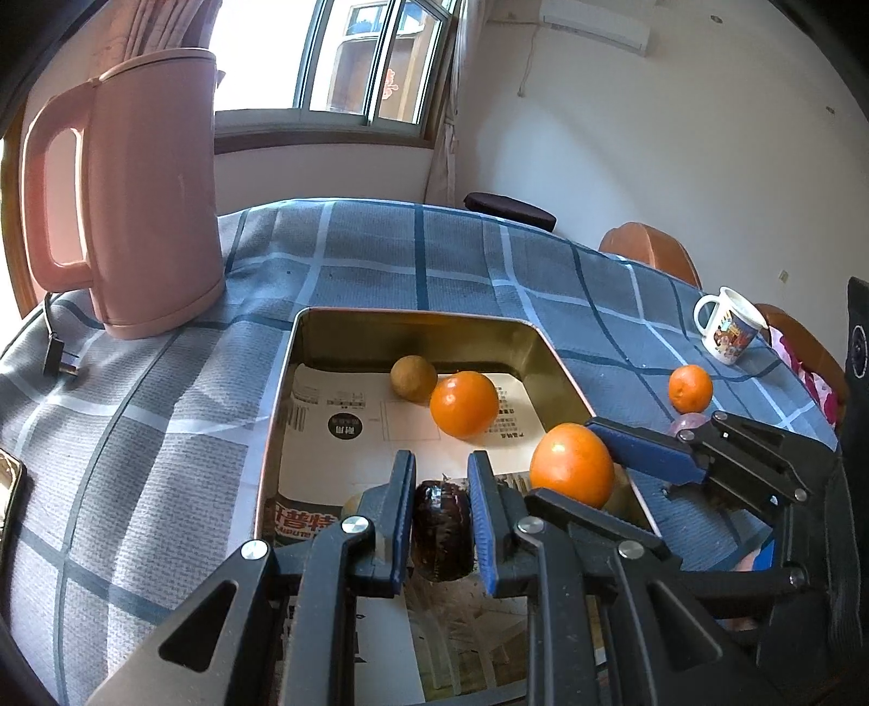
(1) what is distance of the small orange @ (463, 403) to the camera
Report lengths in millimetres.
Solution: 170 millimetres
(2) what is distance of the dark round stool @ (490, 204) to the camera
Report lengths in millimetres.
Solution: 1874 millimetres
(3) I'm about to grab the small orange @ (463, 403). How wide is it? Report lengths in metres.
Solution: 0.038 metres
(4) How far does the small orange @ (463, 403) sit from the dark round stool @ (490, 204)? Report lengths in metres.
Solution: 2.039 metres
